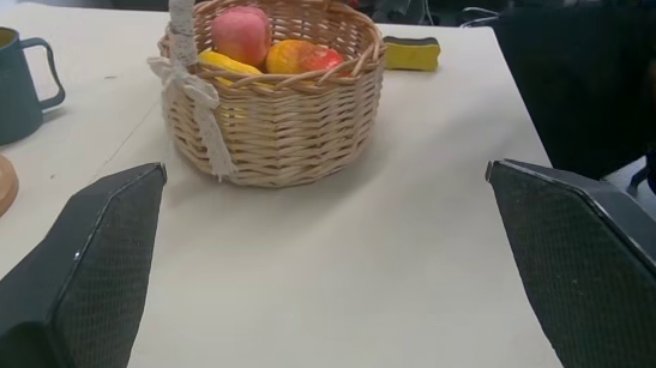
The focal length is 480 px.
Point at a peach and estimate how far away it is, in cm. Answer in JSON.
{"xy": [240, 28], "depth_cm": 43.9}
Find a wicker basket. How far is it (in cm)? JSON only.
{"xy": [293, 130], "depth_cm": 34.7}
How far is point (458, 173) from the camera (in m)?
0.397
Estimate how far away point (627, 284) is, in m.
0.063
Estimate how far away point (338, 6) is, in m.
0.456
